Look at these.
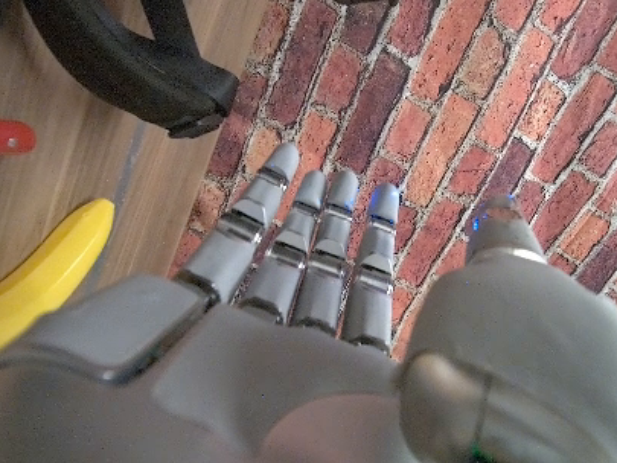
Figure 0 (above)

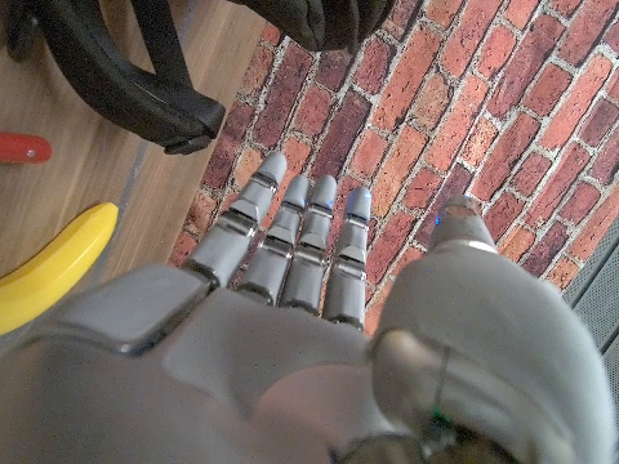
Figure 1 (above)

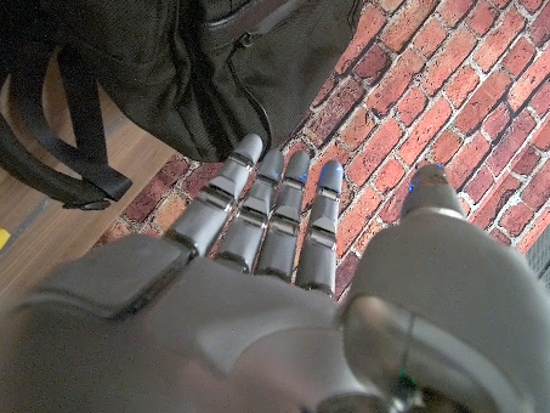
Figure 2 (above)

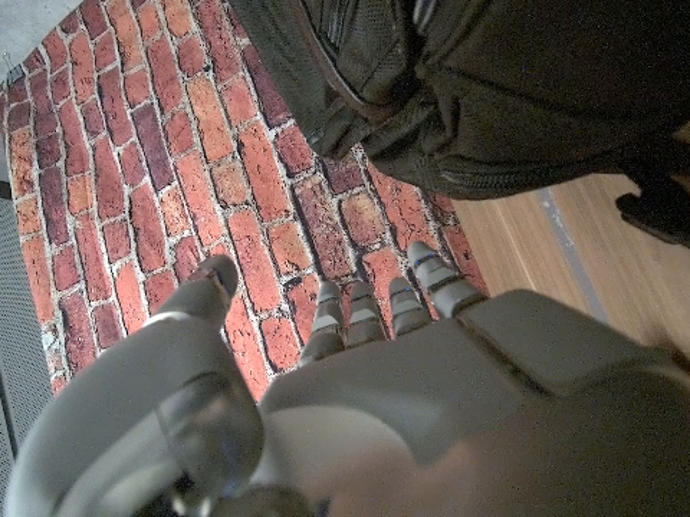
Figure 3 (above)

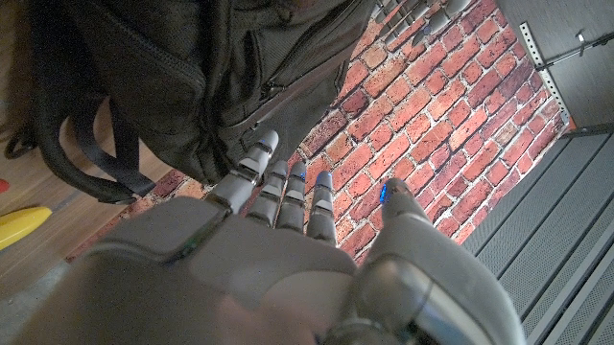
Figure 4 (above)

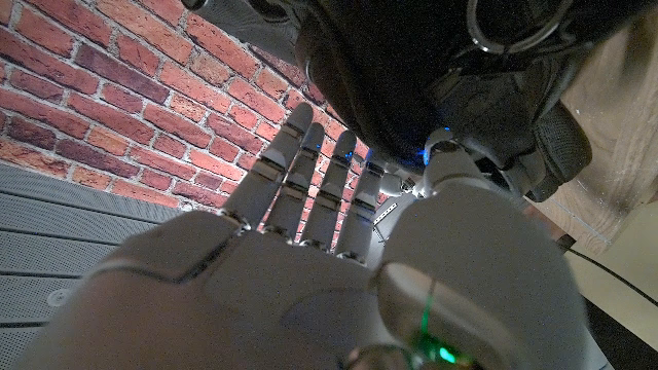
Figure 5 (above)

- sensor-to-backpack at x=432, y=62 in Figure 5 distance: 12.6 cm.
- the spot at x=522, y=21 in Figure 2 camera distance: 66.7 cm.
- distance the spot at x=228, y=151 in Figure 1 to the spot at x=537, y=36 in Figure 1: 65.2 cm.
